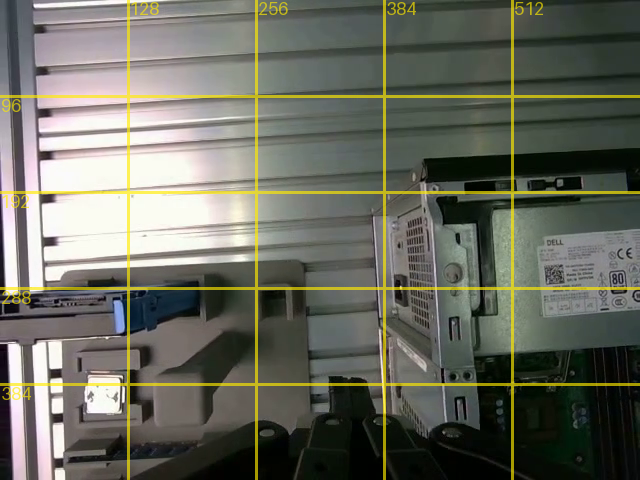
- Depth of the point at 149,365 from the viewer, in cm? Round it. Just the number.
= 35
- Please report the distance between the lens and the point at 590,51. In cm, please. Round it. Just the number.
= 38
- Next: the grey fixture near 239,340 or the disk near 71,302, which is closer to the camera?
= disk
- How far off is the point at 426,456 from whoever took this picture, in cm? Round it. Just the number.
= 9
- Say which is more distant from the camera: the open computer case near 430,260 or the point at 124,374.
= point at 124,374
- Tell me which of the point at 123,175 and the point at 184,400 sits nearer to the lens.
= point at 184,400
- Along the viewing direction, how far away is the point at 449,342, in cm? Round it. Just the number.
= 19
